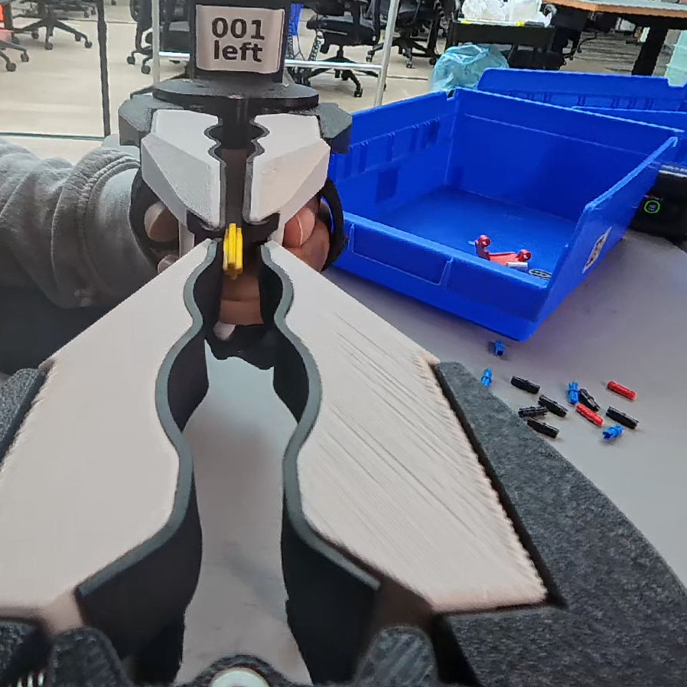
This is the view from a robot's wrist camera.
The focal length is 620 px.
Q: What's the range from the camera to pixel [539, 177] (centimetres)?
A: In this image, the depth of pixel [539, 177] is roughly 65.0 cm.
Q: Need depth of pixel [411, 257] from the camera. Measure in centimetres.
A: From the lens, pixel [411, 257] is about 44.0 cm away.
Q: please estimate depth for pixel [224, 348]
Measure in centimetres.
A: The camera sees pixel [224, 348] at a depth of 28.9 cm.
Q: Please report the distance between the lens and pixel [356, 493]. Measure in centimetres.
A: Pixel [356, 493] lies at roughly 7.8 cm from the camera.
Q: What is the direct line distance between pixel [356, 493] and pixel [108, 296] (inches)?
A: The distance separating pixel [356, 493] and pixel [108, 296] is roughly 13.0 in.
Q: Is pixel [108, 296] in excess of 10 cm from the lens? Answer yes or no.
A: yes
